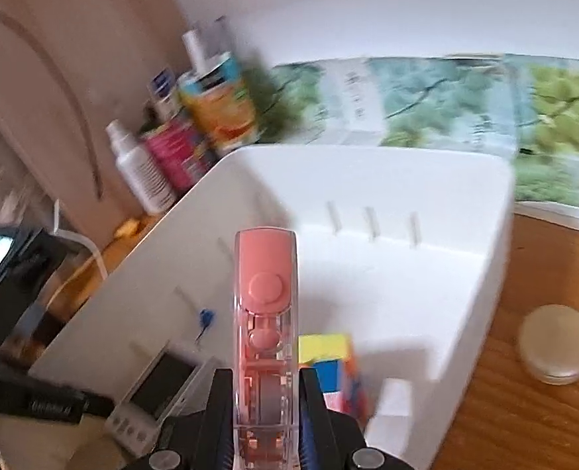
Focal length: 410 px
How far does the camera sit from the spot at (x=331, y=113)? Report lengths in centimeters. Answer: 50.8 cm.
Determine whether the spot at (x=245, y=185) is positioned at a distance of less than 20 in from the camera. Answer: Yes.
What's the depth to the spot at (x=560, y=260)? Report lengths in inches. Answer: 10.2 in.
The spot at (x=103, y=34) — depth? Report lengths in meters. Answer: 0.448 m.
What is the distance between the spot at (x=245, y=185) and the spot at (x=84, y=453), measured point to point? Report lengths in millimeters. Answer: 268 mm.
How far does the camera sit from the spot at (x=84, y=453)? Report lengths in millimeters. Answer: 247 mm.
